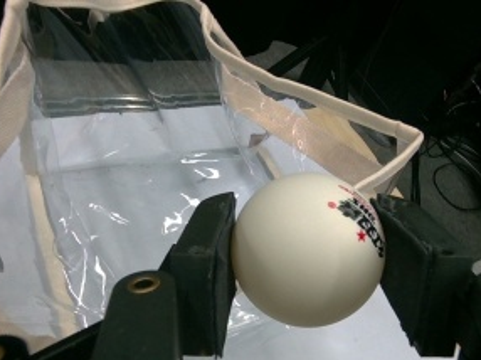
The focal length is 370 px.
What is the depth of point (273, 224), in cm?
8.3
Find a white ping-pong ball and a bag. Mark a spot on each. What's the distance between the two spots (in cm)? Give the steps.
White ping-pong ball: pixel (306, 236), depth ≈ 8.0 cm
Bag: pixel (133, 123), depth ≈ 40.6 cm
Gap in the image plane ≈ 19.0 cm
Depth gap = 40.6 - 8.0 = 32.6 cm
Straight-line distance = √(gap in the image plane² + depth gap²) = √(19.0² + 32.6²) = 37.7 cm
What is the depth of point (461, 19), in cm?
121.5
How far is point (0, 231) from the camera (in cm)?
30.2
